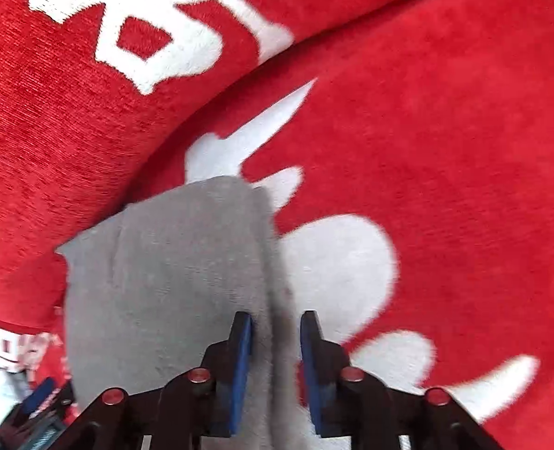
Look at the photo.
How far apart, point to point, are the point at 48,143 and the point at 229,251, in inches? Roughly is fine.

Roughly 5 in in a straight line.

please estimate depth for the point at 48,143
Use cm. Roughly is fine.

Estimated at 13 cm.

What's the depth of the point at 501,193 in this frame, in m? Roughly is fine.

Roughly 0.09 m from the viewpoint.

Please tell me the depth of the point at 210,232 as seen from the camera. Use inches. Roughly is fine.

Roughly 6 in from the viewpoint.

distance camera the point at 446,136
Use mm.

The camera is 112 mm from the point at 446,136.

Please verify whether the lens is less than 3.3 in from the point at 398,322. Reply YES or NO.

NO

